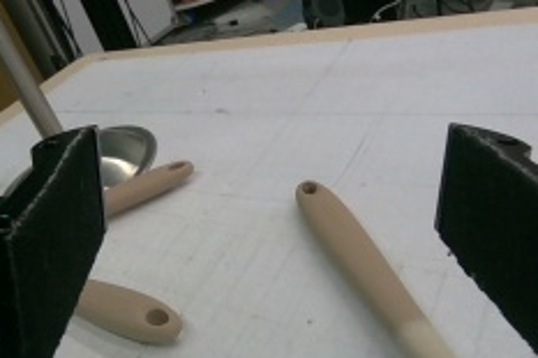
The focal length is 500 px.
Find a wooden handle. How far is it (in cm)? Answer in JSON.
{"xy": [342, 236], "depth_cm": 24.5}
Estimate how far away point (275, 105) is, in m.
0.42
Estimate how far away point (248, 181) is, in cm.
34.1
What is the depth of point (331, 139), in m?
0.35
